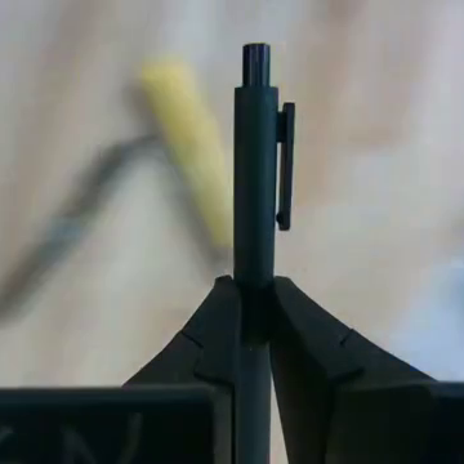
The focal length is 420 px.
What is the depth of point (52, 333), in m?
0.249
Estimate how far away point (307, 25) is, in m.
0.300
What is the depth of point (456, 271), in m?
0.284
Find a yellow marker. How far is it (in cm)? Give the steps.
Pixel: (186, 117)
Edge pixels: (175, 163), (220, 143)
Apparent size = sqrt((220 - 175)^2 + (163 - 143)^2) = 49 px
Physical size: about 3.2 cm
Depth = focal length * physical size / apparent size = 420 * 3.2 / 49 = 27.4 cm
